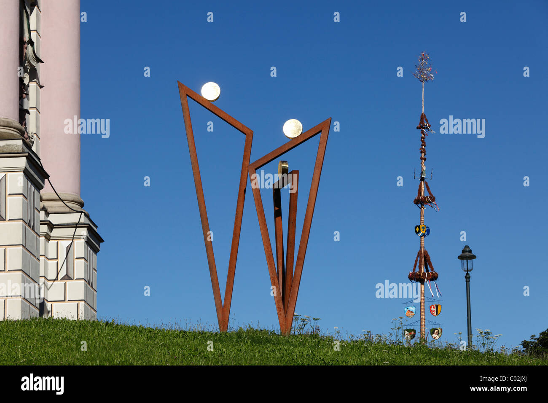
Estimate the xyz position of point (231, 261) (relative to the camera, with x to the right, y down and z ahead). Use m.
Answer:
(-0.95, 1.35, 15.75)

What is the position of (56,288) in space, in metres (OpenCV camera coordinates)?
(-5.98, 2.40, 19.20)

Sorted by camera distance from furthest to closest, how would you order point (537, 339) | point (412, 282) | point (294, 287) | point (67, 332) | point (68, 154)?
point (412, 282) → point (537, 339) → point (68, 154) → point (294, 287) → point (67, 332)

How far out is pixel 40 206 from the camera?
19000mm

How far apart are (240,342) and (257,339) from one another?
68 centimetres

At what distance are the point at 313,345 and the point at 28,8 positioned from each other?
13279 mm

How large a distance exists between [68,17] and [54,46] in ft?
3.25

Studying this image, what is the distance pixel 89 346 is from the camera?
11938 millimetres

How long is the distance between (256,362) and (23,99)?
11.9m

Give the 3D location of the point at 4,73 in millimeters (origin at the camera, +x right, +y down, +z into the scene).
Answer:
(-6270, -2961, 16234)

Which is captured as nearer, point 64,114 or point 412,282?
point 64,114

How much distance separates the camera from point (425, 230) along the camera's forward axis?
76.1m

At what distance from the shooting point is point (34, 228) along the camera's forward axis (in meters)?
16.3

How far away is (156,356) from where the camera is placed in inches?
441

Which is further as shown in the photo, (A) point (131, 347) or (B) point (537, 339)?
(B) point (537, 339)

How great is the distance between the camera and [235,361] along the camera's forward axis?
36.2 ft

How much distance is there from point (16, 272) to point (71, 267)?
13.7 ft

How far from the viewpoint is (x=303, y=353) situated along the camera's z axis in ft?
40.2

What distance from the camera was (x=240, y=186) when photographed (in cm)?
1609

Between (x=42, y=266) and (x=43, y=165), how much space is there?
9.64 feet

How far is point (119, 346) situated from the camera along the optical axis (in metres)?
12.0
